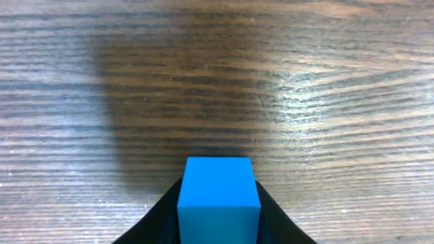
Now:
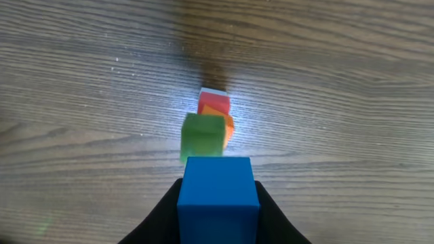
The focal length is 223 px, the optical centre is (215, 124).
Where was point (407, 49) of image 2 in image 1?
out of view
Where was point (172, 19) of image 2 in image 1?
out of view
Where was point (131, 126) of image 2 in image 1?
out of view
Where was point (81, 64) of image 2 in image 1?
out of view
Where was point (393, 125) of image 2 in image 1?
[372, 172]
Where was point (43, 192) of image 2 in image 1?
out of view
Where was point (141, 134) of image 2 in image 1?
out of view
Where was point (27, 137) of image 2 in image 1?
out of view
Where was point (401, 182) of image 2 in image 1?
out of view
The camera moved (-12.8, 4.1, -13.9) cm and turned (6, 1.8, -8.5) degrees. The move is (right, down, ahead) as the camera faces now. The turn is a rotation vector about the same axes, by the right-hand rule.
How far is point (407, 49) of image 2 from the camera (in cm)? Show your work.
In image 1: out of view, so can't triangulate
Depth by eye ≈ 20.9 cm
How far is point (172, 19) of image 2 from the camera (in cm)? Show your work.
In image 1: out of view, so can't triangulate
Depth by eye ≈ 20.2 cm
